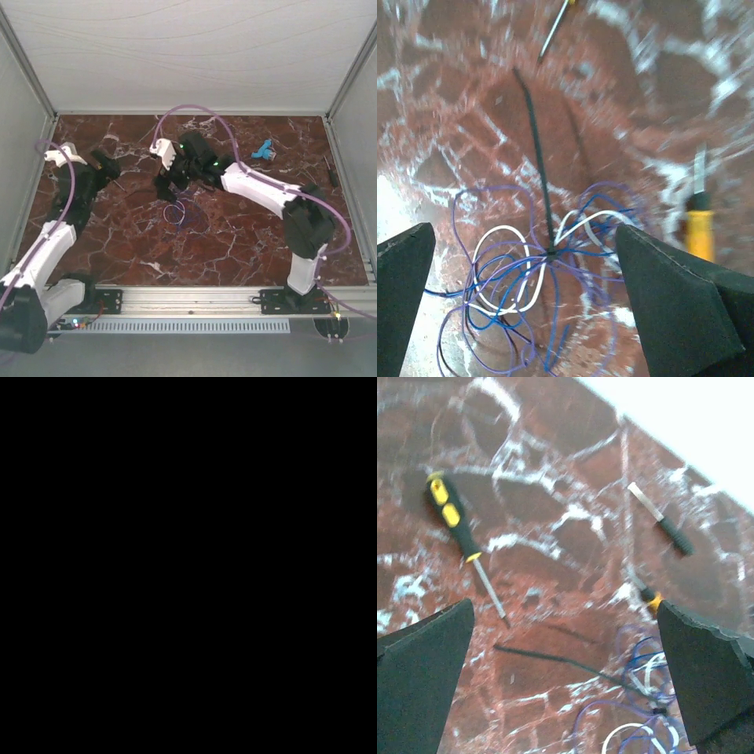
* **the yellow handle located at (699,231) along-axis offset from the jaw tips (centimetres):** 6.0
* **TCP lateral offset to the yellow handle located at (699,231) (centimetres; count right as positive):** +15.4
